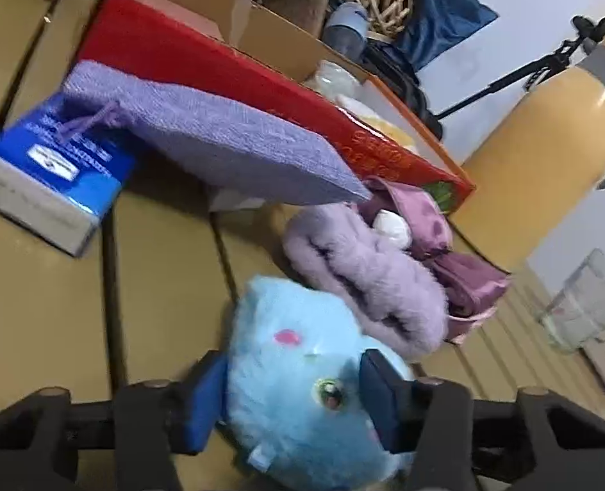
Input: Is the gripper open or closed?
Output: The gripper is open, with its jaws spread apart.
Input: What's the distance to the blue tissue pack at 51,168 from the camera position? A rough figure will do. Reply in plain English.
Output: Around 6 inches.
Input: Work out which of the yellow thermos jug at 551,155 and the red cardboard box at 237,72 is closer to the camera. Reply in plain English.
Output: The red cardboard box, it seems.
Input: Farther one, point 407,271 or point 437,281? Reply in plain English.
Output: Point 437,281 is further away.
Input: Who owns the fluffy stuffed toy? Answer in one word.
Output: Unknown
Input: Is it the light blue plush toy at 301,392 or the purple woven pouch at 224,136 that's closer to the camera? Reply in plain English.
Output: The closer one is the light blue plush toy.
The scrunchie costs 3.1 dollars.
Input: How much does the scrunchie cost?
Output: 3.1 dollars
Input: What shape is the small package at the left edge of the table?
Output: A rectangular box
